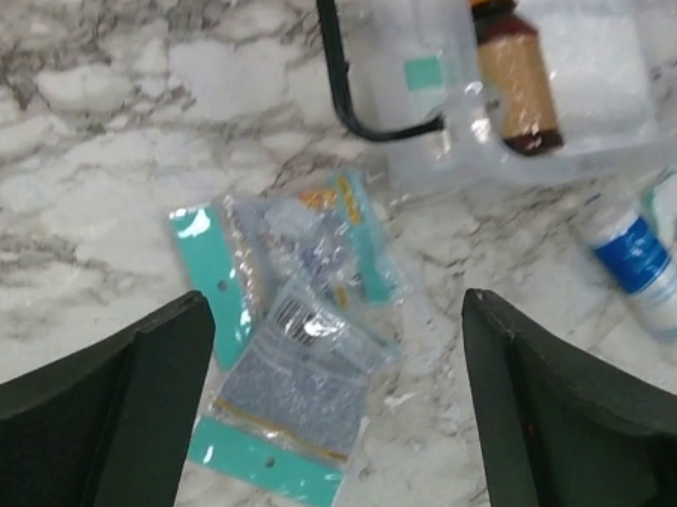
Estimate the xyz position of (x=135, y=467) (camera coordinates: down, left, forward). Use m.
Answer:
(0.036, 0.034, 0.101)

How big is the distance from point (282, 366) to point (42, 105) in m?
0.161

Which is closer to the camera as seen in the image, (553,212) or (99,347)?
(99,347)

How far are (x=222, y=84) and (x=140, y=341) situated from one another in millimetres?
208

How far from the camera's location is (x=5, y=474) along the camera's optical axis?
0.065 metres

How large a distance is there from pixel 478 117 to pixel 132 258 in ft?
0.559

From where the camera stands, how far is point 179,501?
276 millimetres

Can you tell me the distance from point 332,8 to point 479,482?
9.88 inches

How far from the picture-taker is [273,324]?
275 mm

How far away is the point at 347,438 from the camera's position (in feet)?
0.949

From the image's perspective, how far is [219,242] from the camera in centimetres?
28.3

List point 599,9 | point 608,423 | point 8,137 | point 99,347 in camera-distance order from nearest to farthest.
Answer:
point 608,423 < point 99,347 < point 8,137 < point 599,9

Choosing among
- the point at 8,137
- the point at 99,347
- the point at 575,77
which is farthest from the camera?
the point at 575,77

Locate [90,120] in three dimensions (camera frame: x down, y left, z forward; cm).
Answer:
(-6.1, 11.4, 27.3)

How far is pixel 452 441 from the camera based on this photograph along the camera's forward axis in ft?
1.034

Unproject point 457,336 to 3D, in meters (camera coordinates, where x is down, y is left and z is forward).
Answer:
(0.045, -0.064, 0.319)

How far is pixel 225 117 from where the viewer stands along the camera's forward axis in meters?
0.290

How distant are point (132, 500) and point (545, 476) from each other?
67mm

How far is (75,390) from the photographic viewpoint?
0.086m

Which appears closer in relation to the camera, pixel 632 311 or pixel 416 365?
pixel 416 365

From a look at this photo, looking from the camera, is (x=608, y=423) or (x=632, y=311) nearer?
(x=608, y=423)

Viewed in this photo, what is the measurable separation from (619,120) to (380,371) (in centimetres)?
21.4

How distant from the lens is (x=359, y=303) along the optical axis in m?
0.303
